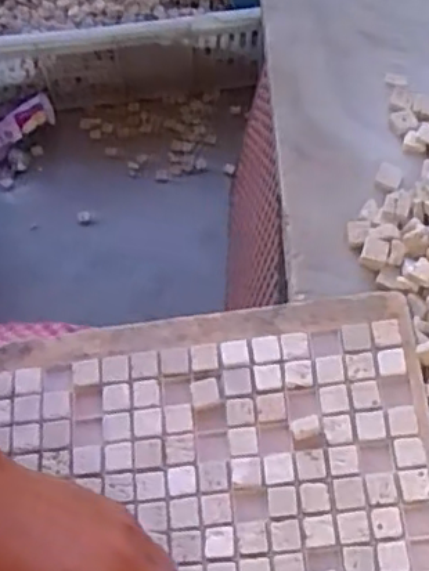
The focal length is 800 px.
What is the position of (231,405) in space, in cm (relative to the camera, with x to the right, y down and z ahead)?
(1.0, 6.9, 45.4)

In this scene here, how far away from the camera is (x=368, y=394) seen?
1.465 feet

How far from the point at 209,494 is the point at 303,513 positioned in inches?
2.04

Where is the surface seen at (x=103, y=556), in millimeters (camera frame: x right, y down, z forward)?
(-48, 118, 345)

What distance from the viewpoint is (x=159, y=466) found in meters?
0.440

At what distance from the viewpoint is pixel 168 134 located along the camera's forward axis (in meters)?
1.160

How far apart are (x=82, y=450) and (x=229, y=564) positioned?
106mm

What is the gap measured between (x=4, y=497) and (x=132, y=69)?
0.851 metres

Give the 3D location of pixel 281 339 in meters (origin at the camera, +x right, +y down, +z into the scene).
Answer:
(0.040, 0.032, 0.468)

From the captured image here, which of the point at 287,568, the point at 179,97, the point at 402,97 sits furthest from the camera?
the point at 179,97

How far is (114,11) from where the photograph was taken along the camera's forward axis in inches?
41.45

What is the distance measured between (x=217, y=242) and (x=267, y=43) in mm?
509

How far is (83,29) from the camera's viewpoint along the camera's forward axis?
1.034 m

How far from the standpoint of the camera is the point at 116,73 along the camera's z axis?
1114 millimetres

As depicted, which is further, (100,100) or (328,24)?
(100,100)

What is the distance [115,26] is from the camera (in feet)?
3.436

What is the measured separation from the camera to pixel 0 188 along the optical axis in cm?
109.6

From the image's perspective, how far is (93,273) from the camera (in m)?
1.050

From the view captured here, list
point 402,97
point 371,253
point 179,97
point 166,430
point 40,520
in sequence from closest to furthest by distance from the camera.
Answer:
point 40,520 → point 166,430 → point 371,253 → point 402,97 → point 179,97

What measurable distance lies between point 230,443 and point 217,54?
778 millimetres

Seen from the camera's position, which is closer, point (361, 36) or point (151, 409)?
point (151, 409)

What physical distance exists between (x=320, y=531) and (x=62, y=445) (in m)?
0.152

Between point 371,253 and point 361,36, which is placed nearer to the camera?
point 371,253
